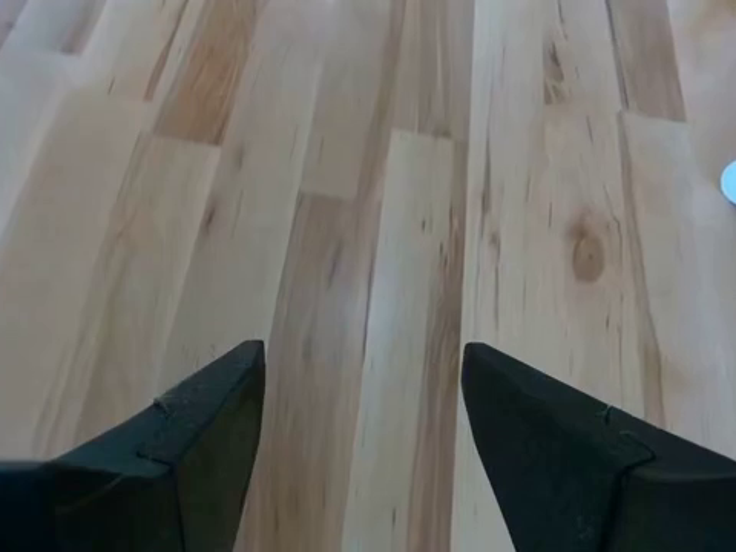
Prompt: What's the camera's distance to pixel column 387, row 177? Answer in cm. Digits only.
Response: 26.9

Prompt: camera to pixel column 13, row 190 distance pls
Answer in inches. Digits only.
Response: 9.2

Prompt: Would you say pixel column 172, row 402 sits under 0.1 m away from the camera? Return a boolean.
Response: true

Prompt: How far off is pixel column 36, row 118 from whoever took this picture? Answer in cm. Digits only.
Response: 25.0

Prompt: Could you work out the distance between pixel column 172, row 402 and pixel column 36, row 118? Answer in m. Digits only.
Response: 0.253

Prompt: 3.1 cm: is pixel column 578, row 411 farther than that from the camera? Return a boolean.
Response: true

